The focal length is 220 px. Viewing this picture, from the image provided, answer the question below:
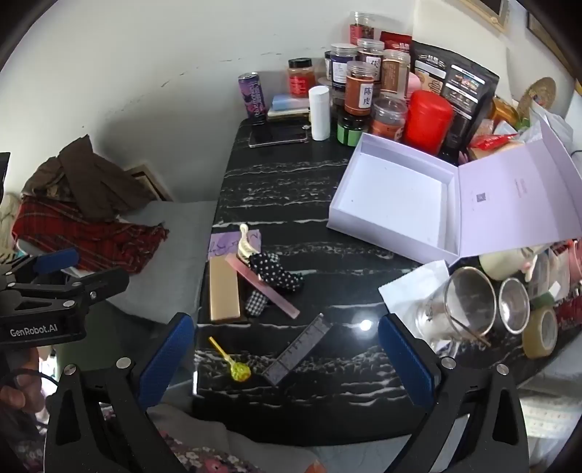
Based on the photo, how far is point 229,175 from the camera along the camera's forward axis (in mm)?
468

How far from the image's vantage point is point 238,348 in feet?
0.995

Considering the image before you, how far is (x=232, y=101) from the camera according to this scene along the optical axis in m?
0.542

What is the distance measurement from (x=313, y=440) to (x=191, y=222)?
769 mm

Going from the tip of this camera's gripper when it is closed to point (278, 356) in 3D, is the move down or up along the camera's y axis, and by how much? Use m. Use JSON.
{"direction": "down", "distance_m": 0.116}

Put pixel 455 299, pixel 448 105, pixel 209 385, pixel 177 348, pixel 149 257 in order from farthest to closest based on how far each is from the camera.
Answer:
pixel 149 257 > pixel 448 105 > pixel 209 385 > pixel 455 299 > pixel 177 348

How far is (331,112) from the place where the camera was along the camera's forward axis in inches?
18.98

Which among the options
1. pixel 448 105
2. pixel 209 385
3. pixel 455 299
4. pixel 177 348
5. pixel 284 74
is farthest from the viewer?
pixel 284 74

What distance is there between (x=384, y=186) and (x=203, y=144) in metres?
0.605

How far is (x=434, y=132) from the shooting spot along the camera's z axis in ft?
1.157

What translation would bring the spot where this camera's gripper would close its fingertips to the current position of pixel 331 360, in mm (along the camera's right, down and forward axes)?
(61, 121, 151)

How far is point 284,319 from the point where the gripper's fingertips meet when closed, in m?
0.199

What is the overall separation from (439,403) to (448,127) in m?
0.521

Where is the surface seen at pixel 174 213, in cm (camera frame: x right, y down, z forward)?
(-44.7, -13.9, 81.1)

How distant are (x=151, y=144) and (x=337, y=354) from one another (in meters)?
0.858

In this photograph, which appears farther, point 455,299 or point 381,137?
point 381,137

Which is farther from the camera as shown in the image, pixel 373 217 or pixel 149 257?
pixel 149 257

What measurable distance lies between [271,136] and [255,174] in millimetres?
137

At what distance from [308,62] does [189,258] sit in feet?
2.257

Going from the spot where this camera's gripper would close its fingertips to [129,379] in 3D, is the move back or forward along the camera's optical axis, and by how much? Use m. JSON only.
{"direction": "back", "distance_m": 0.072}

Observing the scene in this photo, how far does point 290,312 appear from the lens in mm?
306

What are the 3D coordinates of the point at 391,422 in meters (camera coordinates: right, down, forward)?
(0.150, 0.249, 0.221)

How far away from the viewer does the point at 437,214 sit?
14.04 inches

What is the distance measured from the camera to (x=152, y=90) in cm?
46.5

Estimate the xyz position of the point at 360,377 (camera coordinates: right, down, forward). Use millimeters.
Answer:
(102, 180, 263)

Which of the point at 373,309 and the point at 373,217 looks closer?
the point at 373,309

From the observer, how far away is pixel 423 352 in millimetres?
72
